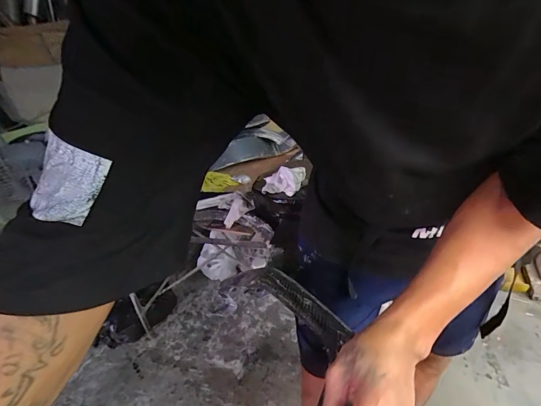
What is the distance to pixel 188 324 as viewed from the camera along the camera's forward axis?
1.428m

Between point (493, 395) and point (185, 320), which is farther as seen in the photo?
point (185, 320)

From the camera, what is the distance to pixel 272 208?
984 millimetres

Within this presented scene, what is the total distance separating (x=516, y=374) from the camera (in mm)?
1017

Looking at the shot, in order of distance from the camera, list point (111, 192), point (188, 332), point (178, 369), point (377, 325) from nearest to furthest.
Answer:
1. point (111, 192)
2. point (377, 325)
3. point (178, 369)
4. point (188, 332)

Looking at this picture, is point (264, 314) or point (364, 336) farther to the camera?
point (264, 314)

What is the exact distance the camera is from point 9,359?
0.224m

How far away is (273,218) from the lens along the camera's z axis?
0.968m

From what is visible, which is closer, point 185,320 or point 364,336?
point 364,336

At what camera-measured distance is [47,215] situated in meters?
0.225

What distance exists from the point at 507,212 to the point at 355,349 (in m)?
0.209

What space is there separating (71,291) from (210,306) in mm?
1312

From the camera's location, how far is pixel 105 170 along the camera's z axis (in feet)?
0.727

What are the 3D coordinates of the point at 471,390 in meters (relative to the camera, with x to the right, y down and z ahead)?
(0.697, 0.649, 1.005)

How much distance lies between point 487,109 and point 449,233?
0.528 ft

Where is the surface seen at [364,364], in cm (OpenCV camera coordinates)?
(8.3, 13.9, 26.2)

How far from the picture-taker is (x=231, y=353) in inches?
49.92

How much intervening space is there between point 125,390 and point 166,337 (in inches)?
8.80

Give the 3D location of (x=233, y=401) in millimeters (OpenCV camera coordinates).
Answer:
(-120, 690, 1103)

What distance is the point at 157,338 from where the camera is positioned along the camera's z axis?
4.519 feet

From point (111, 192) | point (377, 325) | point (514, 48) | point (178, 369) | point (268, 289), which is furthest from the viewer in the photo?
point (178, 369)

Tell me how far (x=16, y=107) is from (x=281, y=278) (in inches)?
63.21

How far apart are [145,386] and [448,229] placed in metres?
1.299
